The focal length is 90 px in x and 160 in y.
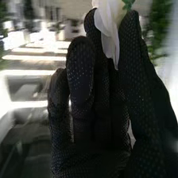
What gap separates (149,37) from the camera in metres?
2.427

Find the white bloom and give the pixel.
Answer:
[108, 28]
